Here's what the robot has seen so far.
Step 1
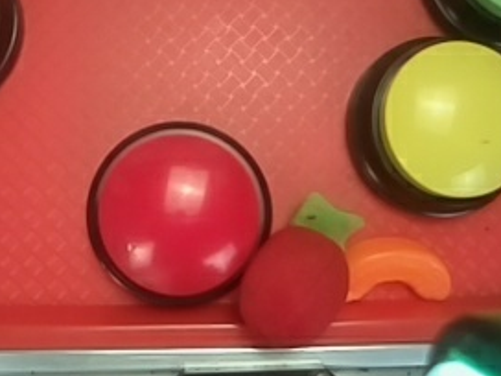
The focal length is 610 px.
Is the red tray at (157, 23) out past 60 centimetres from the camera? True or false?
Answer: False
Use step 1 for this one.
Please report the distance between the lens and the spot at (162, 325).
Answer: 28 centimetres
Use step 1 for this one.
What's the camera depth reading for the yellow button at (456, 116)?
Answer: 28 centimetres
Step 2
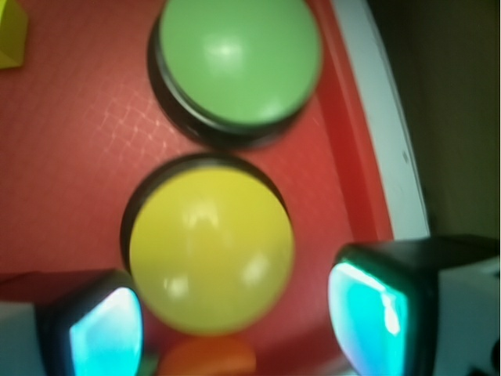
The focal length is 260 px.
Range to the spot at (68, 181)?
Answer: 13 centimetres
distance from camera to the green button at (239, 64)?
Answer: 11 centimetres
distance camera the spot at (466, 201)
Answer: 15 centimetres
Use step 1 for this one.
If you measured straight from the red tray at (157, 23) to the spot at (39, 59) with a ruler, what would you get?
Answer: 6 centimetres
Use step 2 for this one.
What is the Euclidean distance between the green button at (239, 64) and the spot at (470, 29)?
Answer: 13 centimetres
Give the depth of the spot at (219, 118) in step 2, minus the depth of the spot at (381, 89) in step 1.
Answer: -18 centimetres
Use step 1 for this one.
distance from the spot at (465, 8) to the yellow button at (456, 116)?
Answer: 6 centimetres
